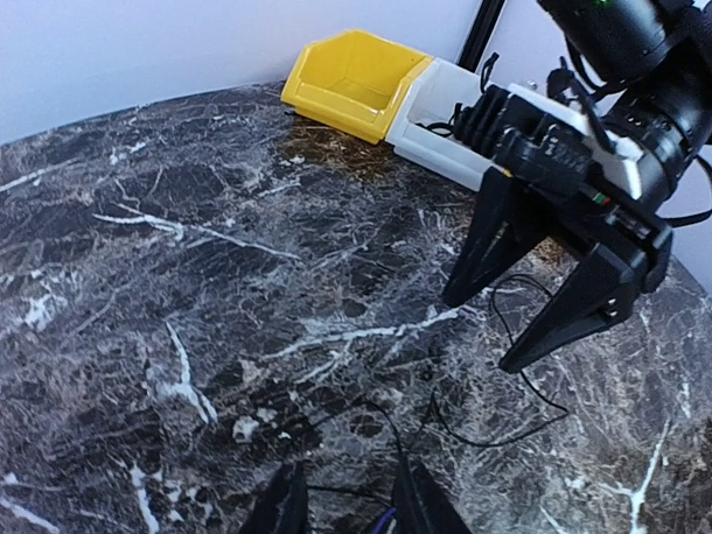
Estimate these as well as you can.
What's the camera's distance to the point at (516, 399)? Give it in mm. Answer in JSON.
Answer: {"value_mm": 257}
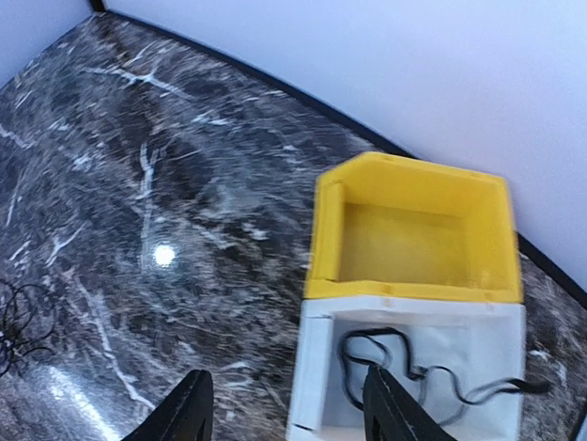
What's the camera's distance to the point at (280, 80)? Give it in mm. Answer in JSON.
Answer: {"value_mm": 415}
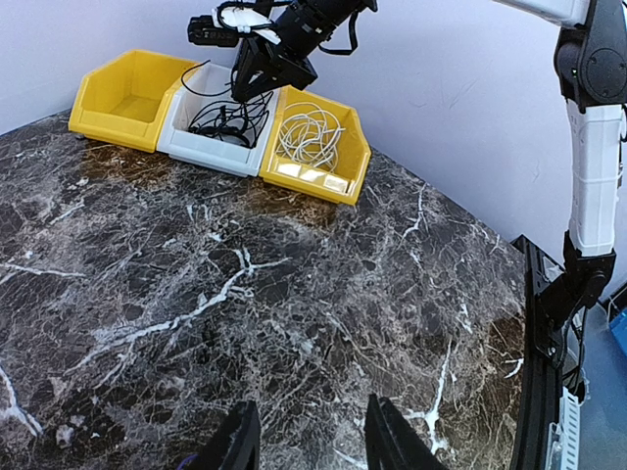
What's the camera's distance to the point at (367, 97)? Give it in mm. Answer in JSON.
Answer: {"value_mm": 623}
